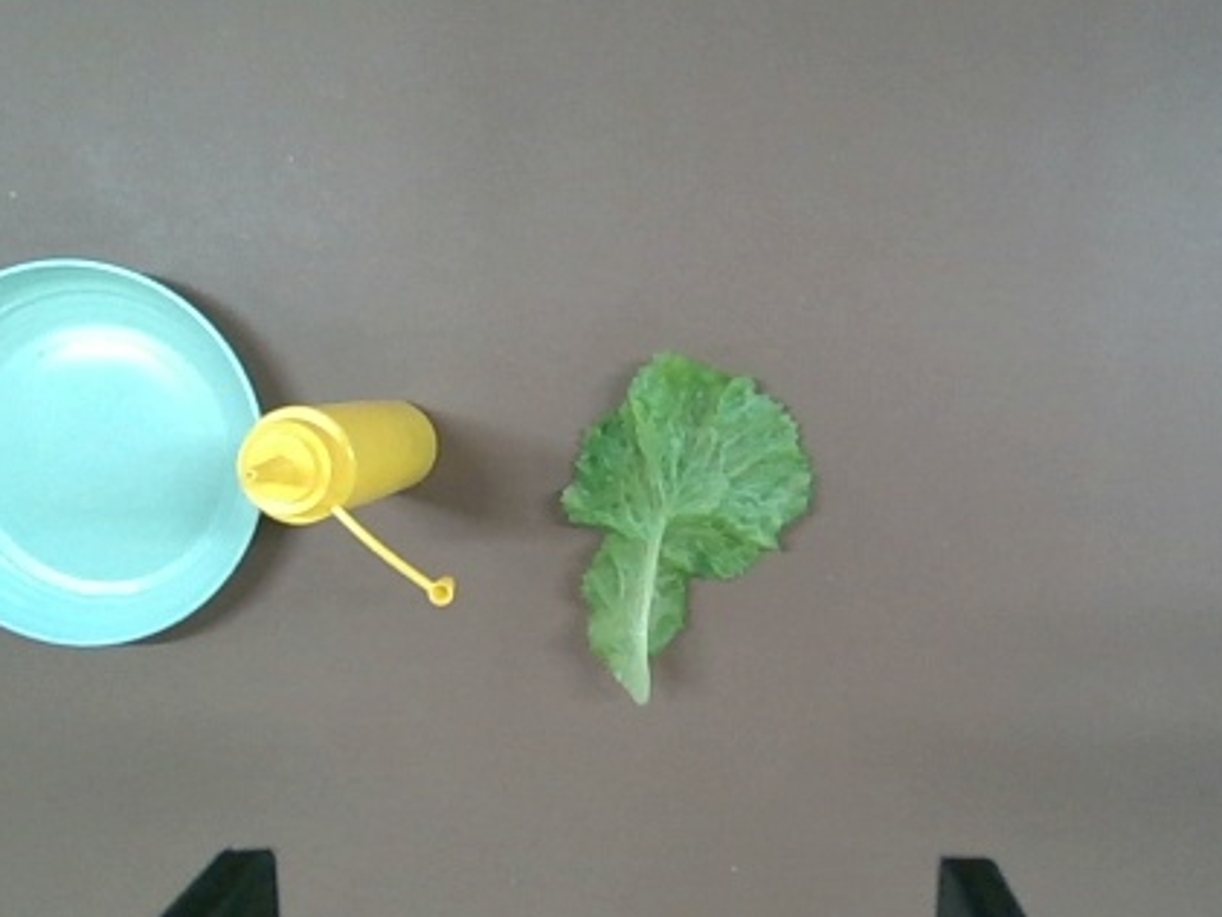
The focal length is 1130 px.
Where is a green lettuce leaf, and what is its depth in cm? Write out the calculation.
Position in the image: (686, 486)
Edge pixels: (584, 605), (764, 392)
Span in pixels = √((764 − 584)² + (605 − 392)²) = 279 px
Real span ≈ 14.3 cm
Depth = focal length × real span ÷ span in pixels = 1130 × 14.3 ÷ 279 = 57.9 cm
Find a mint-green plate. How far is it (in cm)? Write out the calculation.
Position in the image: (76, 451)
Edge pixels: (72, 259), (72, 645)
Span in pixels = 645 − 259 = 386 px
Real span ≈ 20.0 cm
Depth = focal length × real span ÷ span in pixels = 1130 × 20.0 ÷ 386 = 58.5 cm
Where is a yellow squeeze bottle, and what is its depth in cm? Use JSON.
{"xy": [338, 462], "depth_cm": 44.8}
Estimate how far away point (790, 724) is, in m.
0.600
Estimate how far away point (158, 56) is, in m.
0.575
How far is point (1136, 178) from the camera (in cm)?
56.8
